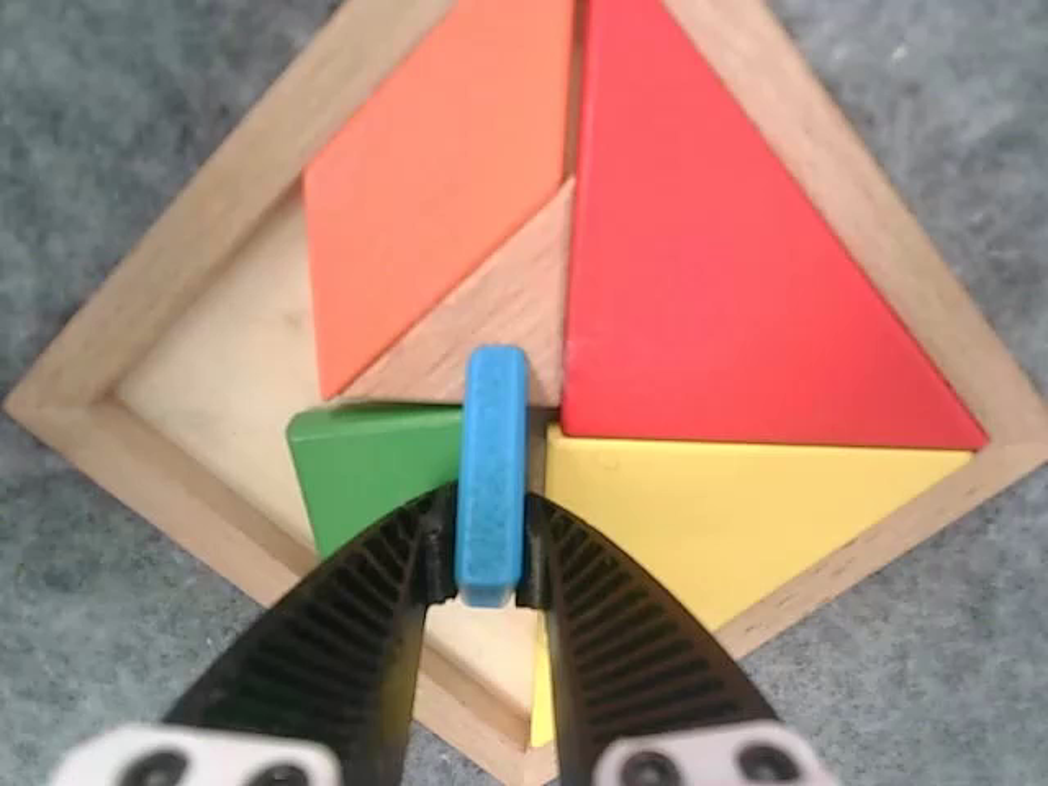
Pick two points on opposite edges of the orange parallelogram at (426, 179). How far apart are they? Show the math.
Actual span ≈ 2.6 cm
Opposite edges: (355, 114), (500, 247)
Apparent span = √((500 − 355)² + (247 − 114)²) = 197 px
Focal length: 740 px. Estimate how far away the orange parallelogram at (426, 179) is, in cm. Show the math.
Depth = focal length × actual span ÷ apparent span = 740 × 2.6 ÷ 197 = 9.8 cm
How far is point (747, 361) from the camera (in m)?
0.11
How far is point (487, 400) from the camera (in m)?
0.11
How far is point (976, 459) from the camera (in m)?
0.12
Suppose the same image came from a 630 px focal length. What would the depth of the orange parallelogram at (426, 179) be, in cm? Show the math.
Depth = focal length × actual span ÷ apparent span = 630 × 2.6 ÷ 197 = 8.3 cm
